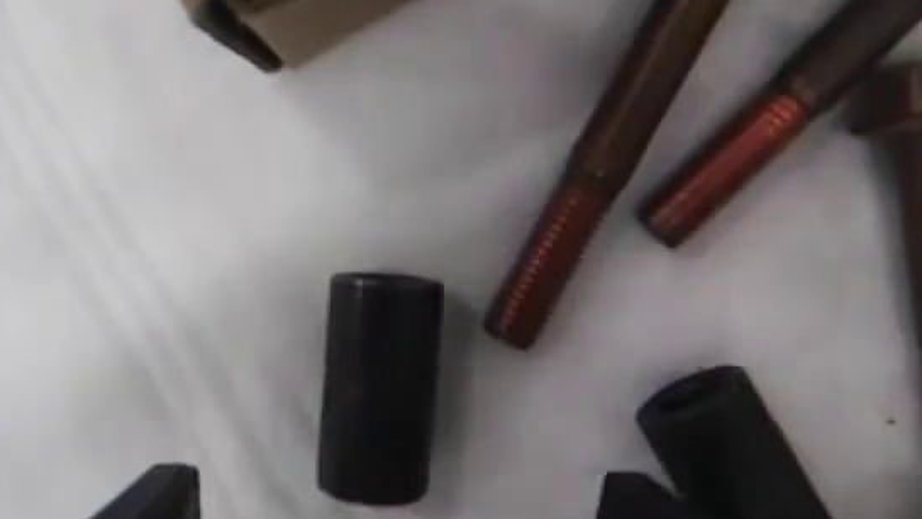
How wide must the gripper open to fit around the black sleeve, in centimeters? Digits only.
=> 1.8
How long is it, the black sleeve, in centimeters? Digits only.
=> 3.6
What distance separates the black sleeve from the camera, in centimeters? Digits only.
=> 12.7
What distance separates the desk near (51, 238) from the cardboard box near (297, 0), in centimeters? Digits only.
=> 6.7
Quick one: depth of the desk, in centimeters? Digits only.
=> 14.5
